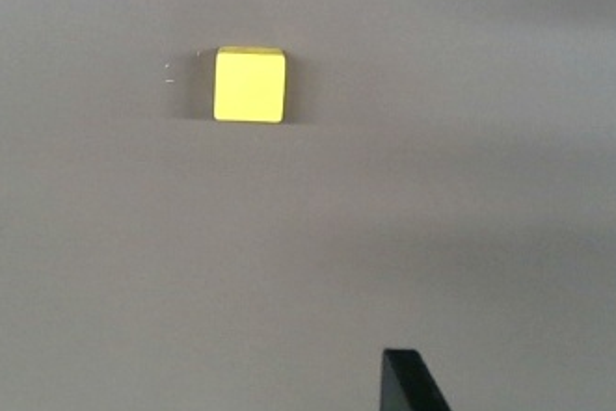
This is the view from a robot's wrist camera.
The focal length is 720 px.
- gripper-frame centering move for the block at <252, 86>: right 3.4 cm, up 3.3 cm
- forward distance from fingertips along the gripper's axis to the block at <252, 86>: 35.1 cm
